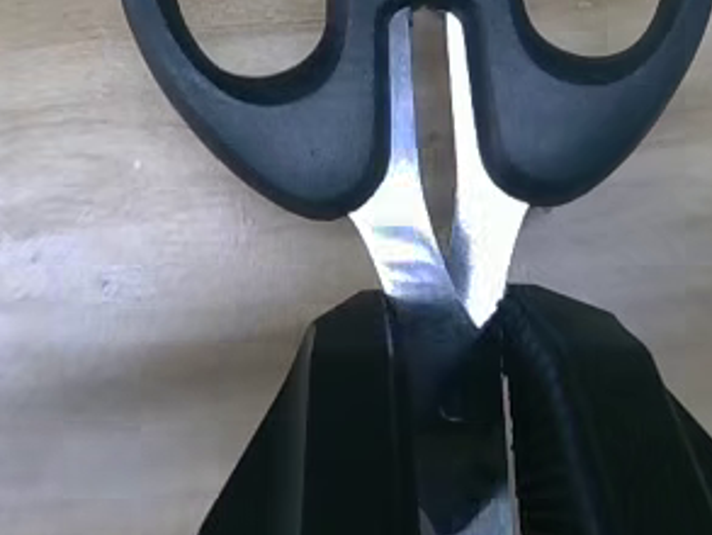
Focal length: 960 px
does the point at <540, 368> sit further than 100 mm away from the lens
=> nope
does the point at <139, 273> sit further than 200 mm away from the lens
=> nope
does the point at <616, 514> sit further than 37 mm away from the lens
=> yep
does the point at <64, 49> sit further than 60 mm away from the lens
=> yep
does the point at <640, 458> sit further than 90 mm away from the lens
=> nope
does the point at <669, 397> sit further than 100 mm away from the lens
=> nope
